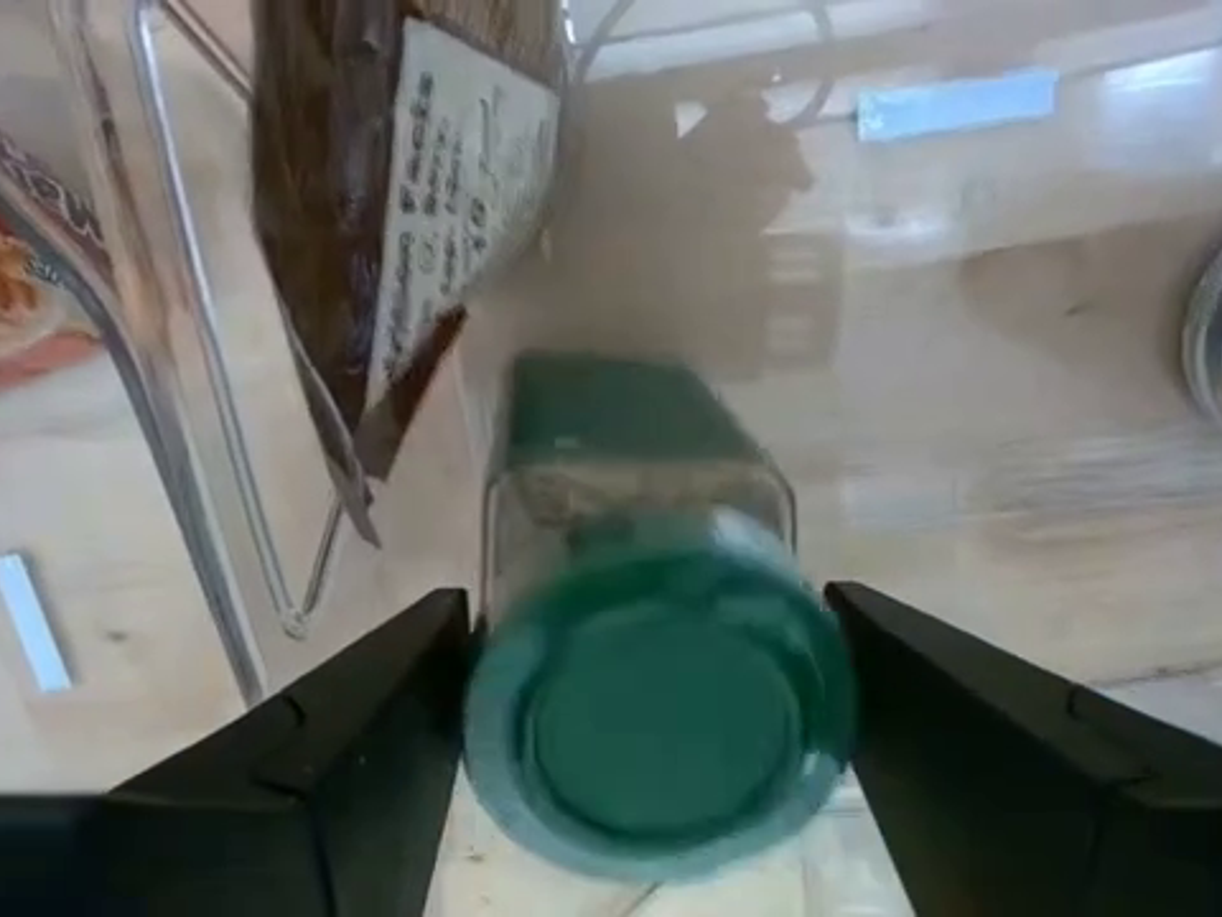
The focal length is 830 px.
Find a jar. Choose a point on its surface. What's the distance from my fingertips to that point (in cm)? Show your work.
Where the fingertips would meet: at (638, 611), depth: about 11.0 cm
Jar: at (660, 709), depth: about 8.2 cm
Forward = object depth - fingertip depth = 8.2 - 11.0 = -2.8 cm
Right of the fingertips: about 0.0 cm
Down from the fingertips: about 0.5 cm
Distance = sqrt(forward^2 + right^2 + down^2) = sqrt((-2.8)^2 + 0.0^2 + 0.5^2) = 2.8 cm
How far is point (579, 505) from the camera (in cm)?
9.2
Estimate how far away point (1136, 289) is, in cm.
17.1
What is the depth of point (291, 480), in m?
0.195
